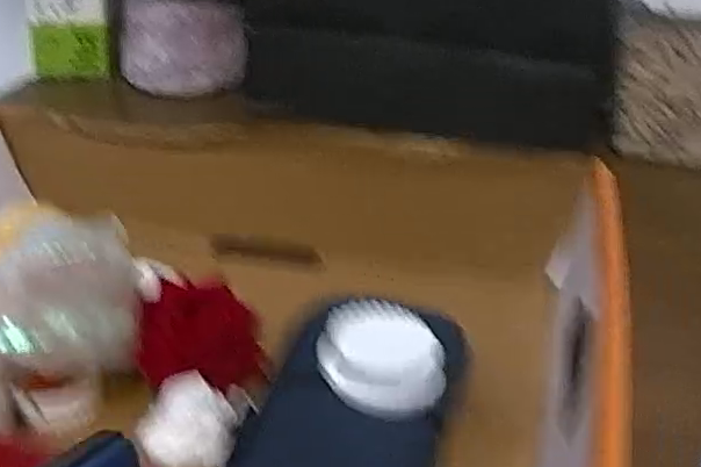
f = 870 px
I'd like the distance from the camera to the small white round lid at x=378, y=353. 29.8cm
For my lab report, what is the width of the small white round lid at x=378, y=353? 4.4cm
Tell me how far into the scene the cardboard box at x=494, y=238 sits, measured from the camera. 41.7cm
